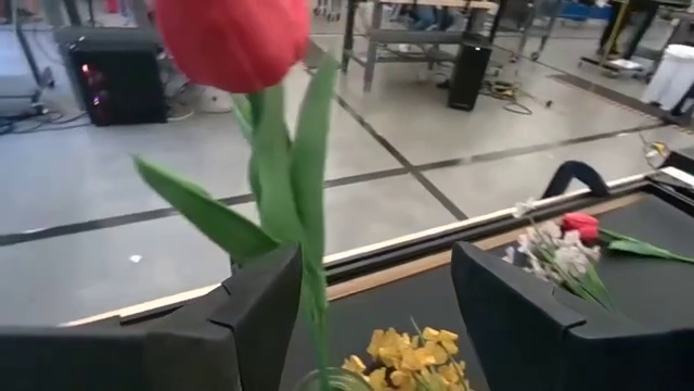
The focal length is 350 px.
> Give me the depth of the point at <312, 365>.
33.7 cm
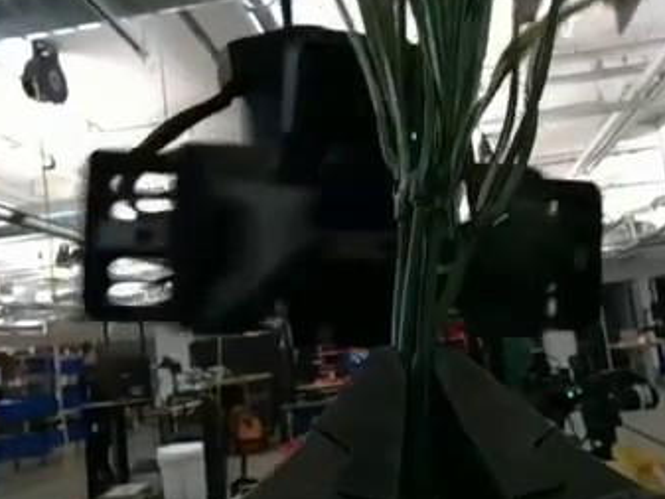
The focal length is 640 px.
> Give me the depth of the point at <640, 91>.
437.0 cm
